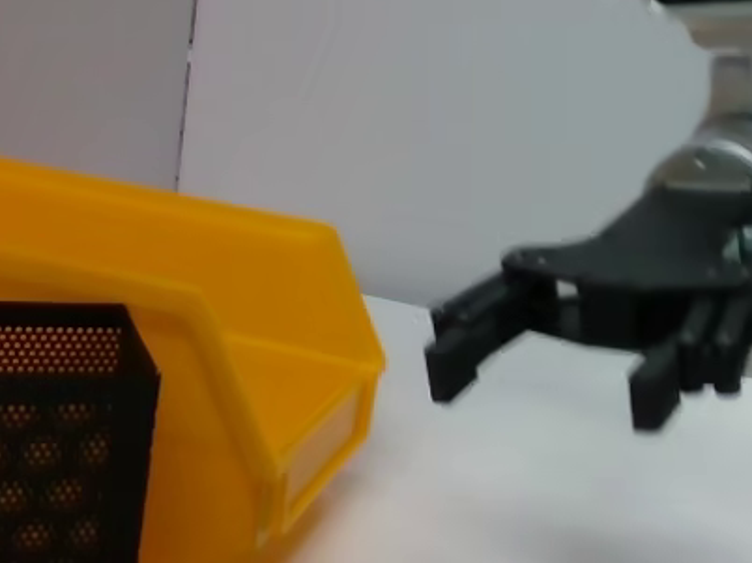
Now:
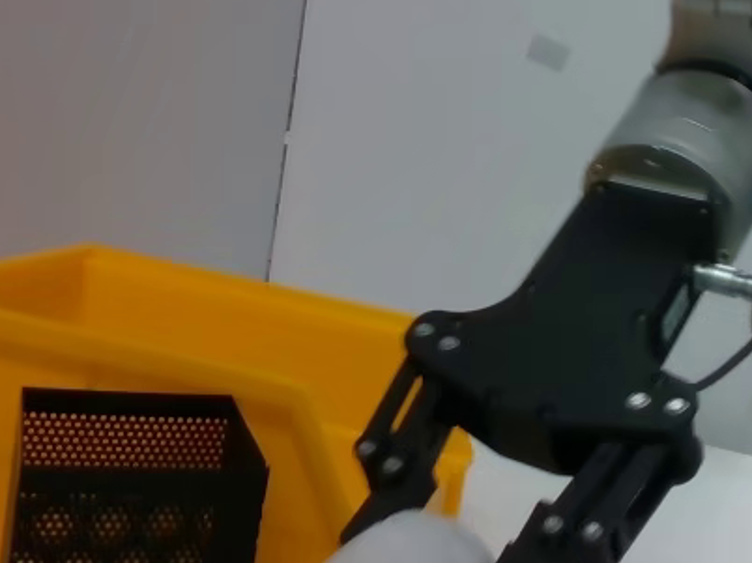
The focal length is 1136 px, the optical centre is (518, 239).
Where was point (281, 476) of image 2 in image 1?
[174, 383]
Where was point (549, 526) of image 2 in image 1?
moved
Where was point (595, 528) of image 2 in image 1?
moved
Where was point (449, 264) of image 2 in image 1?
[366, 175]
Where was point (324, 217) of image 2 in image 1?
[234, 128]
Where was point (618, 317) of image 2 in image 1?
moved
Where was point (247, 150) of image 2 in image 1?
[149, 57]
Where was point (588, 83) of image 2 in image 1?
out of view
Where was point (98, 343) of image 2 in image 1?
out of view
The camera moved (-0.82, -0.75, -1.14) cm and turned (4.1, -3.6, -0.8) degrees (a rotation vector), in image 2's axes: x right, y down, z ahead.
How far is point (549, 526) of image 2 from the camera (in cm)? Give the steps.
Same point in image 1: it moved, so can't triangulate
Depth by eye ≈ 28.5 cm
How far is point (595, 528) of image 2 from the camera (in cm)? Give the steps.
Same point in image 1: it moved, so can't triangulate
Depth by eye ≈ 28.5 cm
